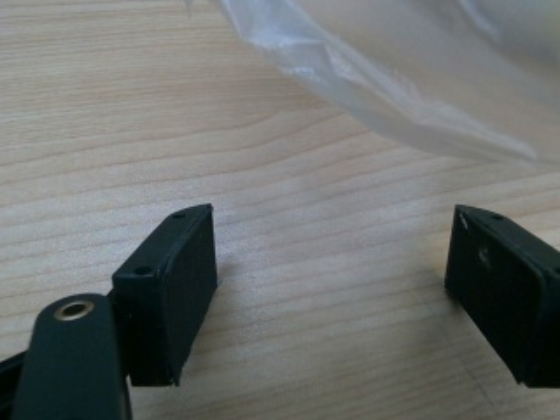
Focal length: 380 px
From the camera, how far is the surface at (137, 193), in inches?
Depth: 5 in.
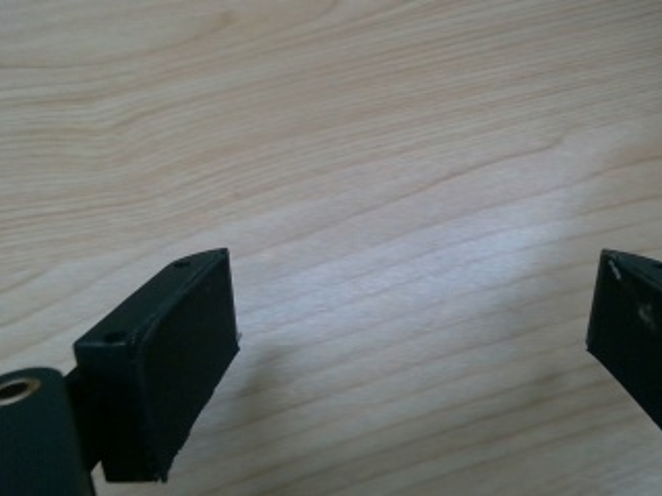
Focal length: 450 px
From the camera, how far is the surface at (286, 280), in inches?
Depth: 5 in.
